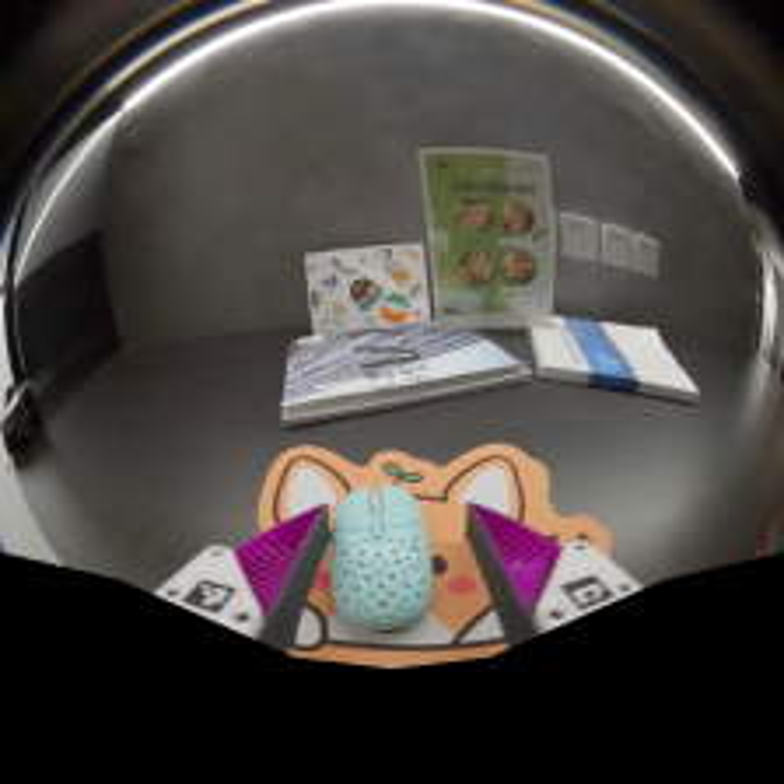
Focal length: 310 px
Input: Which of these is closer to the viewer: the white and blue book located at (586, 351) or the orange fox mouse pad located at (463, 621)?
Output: the orange fox mouse pad
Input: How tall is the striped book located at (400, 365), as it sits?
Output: 1.0 inches
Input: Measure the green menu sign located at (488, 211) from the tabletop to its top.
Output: 12.2 inches
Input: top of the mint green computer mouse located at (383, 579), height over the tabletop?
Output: 1.7 inches
